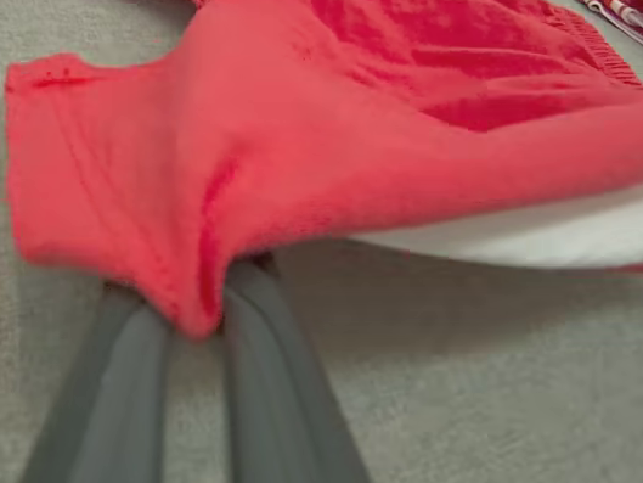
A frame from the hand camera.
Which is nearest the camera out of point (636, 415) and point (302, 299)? point (302, 299)
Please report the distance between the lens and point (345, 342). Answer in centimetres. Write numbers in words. nineteen centimetres
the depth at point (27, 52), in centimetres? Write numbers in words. nineteen centimetres
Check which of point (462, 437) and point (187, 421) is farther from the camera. point (462, 437)
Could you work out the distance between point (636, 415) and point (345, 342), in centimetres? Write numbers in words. eleven centimetres
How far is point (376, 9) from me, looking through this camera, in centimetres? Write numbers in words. twenty-nine centimetres
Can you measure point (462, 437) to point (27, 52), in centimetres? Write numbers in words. nineteen centimetres
